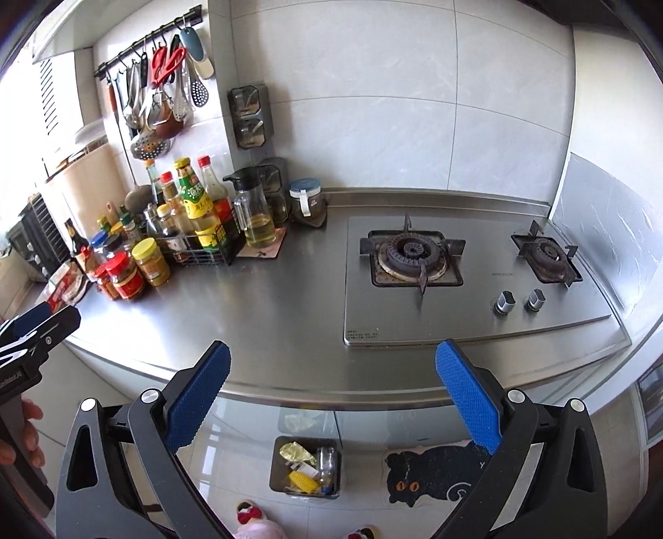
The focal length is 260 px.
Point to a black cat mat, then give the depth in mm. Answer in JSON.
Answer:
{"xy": [430, 473], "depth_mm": 770}

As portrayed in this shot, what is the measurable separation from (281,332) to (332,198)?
464 mm

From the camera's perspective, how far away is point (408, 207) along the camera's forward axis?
73.8 cm

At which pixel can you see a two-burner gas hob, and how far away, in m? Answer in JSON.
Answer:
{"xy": [463, 270], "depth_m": 0.508}

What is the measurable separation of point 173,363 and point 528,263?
0.83 m

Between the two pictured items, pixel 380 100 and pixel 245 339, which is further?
pixel 380 100

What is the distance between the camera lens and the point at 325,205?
0.74 meters

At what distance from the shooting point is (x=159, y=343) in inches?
16.56

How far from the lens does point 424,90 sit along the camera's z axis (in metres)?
0.52

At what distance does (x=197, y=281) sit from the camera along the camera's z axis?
1.827ft

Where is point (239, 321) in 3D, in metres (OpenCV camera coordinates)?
(-0.176, 0.094, 0.461)

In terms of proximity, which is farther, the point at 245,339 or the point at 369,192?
the point at 369,192

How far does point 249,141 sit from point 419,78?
483 millimetres

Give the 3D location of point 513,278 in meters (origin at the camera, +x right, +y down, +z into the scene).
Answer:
(0.418, 0.014, 0.475)

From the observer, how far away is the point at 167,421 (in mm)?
58

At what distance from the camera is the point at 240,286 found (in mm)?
532

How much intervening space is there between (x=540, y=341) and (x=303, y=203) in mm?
632

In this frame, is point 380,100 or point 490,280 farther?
point 380,100

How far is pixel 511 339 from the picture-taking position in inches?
14.72
